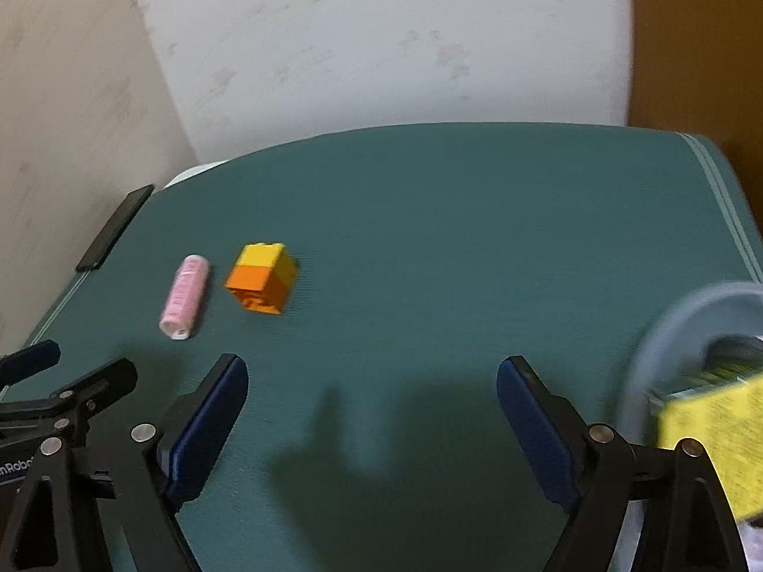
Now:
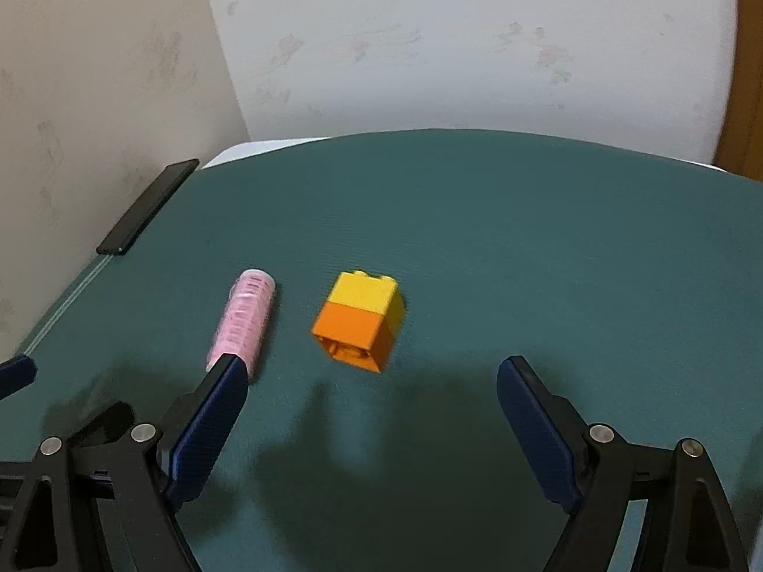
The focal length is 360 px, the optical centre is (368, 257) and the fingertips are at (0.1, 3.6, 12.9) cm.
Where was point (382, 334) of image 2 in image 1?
[273, 282]
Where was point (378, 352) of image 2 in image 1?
[275, 298]
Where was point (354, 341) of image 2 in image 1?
[251, 287]
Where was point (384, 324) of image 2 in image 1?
[274, 274]
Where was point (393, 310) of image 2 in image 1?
[282, 265]
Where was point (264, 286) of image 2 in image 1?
[200, 266]
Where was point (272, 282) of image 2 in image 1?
[207, 264]
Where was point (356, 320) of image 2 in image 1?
[253, 274]
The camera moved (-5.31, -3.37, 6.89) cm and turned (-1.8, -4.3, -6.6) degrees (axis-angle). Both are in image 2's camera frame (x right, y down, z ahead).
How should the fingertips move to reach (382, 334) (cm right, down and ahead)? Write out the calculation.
Same point in image 1: (273, 282)
Lens distortion: small
With the camera's turn undone = (273, 282) rotated by (1.8, 4.3, 6.6) degrees = (300, 261)
Shift in x = 300 − 382 = -82 px
Pixels from centre = 300 − 368 = -68 px
Depth = (focal length × move right − pixels from centre × move ahead) / shift = (360 × (-5.31) − (-68) × 6.89) / (-82) = (-1911.6 − (-468.52)) / (-82) = -1443.08 / (-82) = 17.6 cm
Right of the camera = (x − centre x) × depth / focal length = (382 − 368) × 17.6 / 360 = 0.7 cm
Down from the camera = (y − centre y) × depth / focal length = (334 − 257) × 17.6 / 360 = 3.8 cm
Offset = (right, down, depth) − fingertips = (0.7, 3.8, 17.6) − (0.1, 3.6, 12.9) = (0.6, 0.2, 4.7) cm
Between the fingers? no
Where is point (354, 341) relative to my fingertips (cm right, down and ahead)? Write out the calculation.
Same point in image 1: (251, 287)
Lens distortion: small
With the camera's turn undone = (251, 287) rotated by (1.8, 4.3, 6.6) degrees = (278, 263)
Shift in y = 263 − 341 = -78 px
Pixels from centre = 263 − 257 = 6 px
Depth = (focal length × move down − pixels from centre × move ahead) / shift = (360 × (-3.37) − 6 × 6.89) / (-78) = (-1213.2 − 41.34) / (-78) = -1254.54 / (-78) = 16.1 cm
Right of the camera = (x − centre x) × depth / focal length = (354 − 368) × 16.1 / 360 = -0.6 cm
Down from the camera = (y − centre y) × depth / focal length = (341 − 257) × 16.1 / 360 = 3.8 cm
Offset = (right, down, depth) − fingertips = (-0.6, 3.8, 16.1) − (0.1, 3.6, 12.9) = (-0.7, 0.2, 3.2) cm
Between the fingers? no
